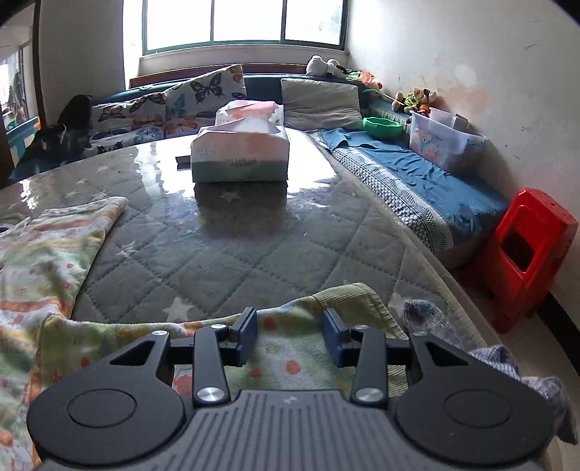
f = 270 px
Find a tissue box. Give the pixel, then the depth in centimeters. 239,155, 30 centimetres
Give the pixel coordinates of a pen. Not found.
